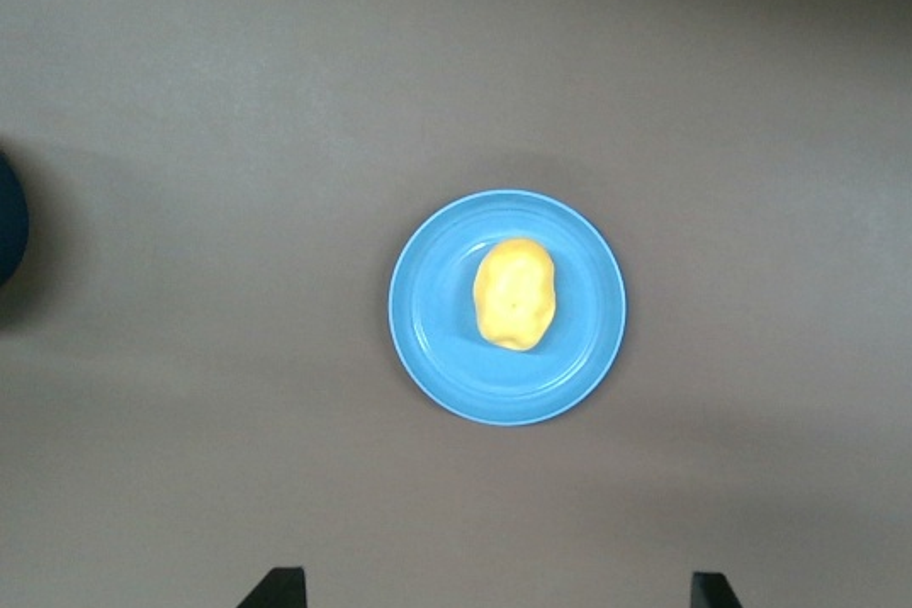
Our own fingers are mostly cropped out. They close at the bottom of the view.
Question: Estimate the distance between the fingertips and the plate @ (427,303). Answer in meters. Answer in a sentence.
Answer: The distance separating the plate @ (427,303) from the fingertips is 0.421 m.

Question: Estimate the distance between the fingertips and the potato @ (513,294). Answer in meters. Answer in a sentence.
Answer: The distance separating the potato @ (513,294) from the fingertips is 0.370 m.

